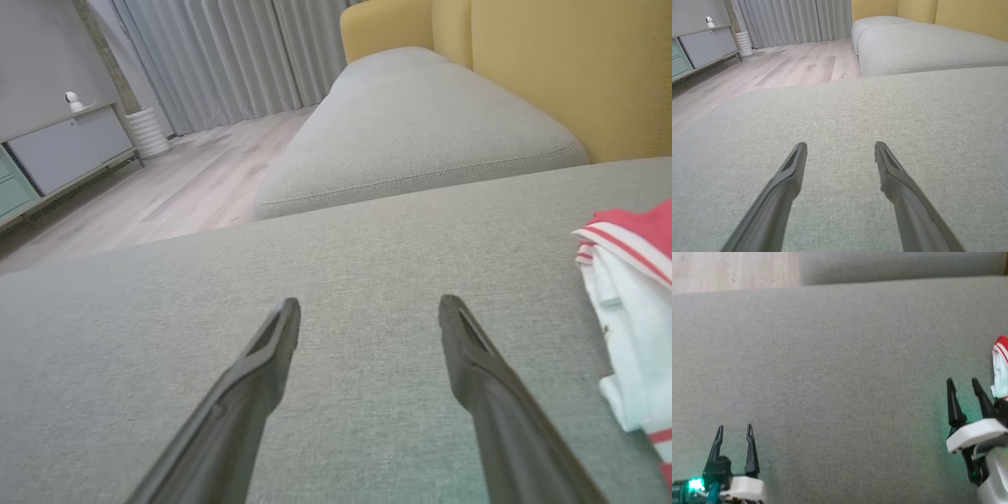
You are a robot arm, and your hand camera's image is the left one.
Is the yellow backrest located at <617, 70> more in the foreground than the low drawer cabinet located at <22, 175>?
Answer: yes
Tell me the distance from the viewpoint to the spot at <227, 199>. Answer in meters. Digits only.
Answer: 1.698
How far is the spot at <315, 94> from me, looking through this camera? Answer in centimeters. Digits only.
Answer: 339.7
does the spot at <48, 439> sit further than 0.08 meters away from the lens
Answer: yes
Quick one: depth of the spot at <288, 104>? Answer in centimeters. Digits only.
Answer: 347.1
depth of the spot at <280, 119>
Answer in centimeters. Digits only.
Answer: 317.6
